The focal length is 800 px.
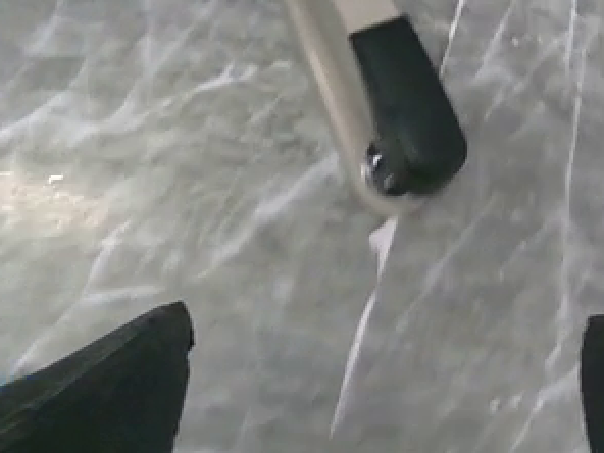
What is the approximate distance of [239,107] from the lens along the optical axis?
33.8 centimetres

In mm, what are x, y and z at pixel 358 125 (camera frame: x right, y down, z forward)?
(24, -43, 339)

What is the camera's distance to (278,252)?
33.7 cm

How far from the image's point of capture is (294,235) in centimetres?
33.9

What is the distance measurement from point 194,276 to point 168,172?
43 millimetres

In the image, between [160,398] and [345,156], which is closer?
[160,398]

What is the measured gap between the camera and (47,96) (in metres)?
0.32

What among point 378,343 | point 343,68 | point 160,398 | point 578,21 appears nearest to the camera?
point 160,398

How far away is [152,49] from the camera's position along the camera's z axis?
0.33 m

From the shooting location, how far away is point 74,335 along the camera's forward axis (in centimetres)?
32.0

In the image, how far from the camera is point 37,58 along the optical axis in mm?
325

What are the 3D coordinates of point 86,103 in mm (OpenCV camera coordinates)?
(-83, -48, 327)

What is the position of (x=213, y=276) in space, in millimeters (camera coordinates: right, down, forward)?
(-35, 20, 332)

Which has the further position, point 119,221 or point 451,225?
point 451,225

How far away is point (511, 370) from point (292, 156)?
0.14 metres

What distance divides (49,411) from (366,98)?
219 mm

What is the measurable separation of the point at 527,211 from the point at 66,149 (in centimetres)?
19.9

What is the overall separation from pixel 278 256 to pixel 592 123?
0.538 feet

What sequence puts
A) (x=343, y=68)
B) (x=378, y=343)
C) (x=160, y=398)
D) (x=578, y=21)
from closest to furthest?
(x=160, y=398) < (x=343, y=68) < (x=378, y=343) < (x=578, y=21)

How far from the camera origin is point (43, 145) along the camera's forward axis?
32.3 centimetres

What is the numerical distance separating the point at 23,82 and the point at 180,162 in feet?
0.21

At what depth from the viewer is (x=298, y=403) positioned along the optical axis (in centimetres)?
33.5

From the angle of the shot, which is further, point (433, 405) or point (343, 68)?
point (433, 405)
